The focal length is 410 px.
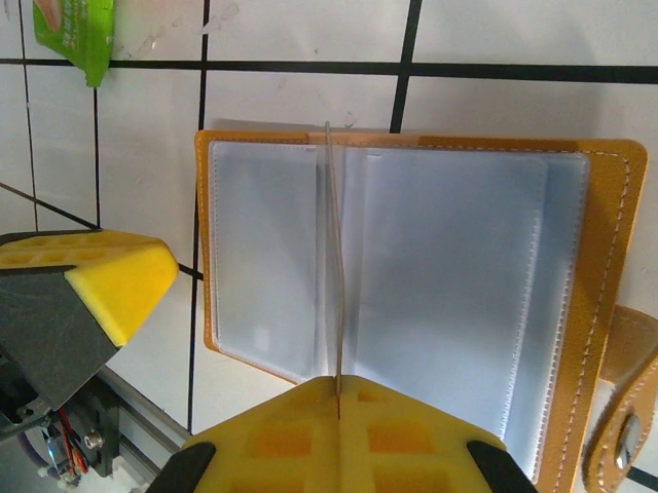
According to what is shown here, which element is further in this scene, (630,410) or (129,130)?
(129,130)

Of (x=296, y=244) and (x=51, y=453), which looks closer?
(x=296, y=244)

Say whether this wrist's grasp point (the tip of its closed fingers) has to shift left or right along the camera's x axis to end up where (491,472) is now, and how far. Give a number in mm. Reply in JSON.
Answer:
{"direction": "right", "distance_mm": 20}

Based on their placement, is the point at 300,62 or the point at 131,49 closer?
the point at 300,62

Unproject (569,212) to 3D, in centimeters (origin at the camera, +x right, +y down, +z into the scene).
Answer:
(6.0, -1.0, 10.1)

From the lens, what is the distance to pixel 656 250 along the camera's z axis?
3.88 inches

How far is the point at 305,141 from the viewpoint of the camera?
14.6 cm

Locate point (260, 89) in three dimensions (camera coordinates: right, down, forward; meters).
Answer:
(-0.028, -0.065, 0.164)

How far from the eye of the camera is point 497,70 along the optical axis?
4.44 inches

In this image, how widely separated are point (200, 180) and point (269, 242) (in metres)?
0.047

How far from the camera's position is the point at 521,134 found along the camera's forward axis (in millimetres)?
112

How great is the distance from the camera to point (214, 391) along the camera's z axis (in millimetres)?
214

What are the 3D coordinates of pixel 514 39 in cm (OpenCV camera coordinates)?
(5.1, -5.7, 10.9)

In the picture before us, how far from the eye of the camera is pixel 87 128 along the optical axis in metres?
0.249

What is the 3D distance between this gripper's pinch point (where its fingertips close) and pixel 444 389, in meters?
0.049

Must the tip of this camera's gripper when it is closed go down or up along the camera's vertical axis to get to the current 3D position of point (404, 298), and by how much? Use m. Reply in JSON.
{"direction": "up", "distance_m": 0.019}

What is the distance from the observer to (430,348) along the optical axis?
128 millimetres

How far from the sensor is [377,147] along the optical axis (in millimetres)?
130

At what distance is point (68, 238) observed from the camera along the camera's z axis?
0.169 meters

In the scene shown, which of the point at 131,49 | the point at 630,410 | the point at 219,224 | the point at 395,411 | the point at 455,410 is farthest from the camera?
the point at 131,49

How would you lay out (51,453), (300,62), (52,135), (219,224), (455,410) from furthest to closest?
1. (51,453)
2. (52,135)
3. (219,224)
4. (300,62)
5. (455,410)

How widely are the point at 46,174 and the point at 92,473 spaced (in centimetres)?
24.0

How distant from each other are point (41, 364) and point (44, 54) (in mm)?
228

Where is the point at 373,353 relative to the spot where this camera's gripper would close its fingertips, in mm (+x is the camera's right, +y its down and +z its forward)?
(14, 1, 47)

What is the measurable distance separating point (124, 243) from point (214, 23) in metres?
0.101

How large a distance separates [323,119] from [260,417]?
11.0cm

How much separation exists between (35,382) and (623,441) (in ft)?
0.611
